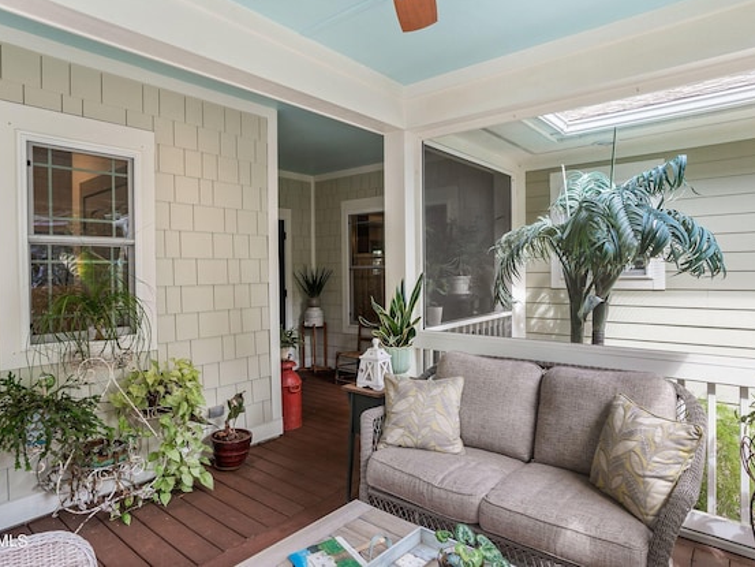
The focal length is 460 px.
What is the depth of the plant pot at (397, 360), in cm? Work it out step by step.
Endpoints: (399, 347), (399, 375)
Physical size ~ 19.7 cm
Size in pixels = 375 - 347 = 28 px
Depth = focal length * physical size / size in pixels = 460 * 19.7 / 28 = 323.6 cm
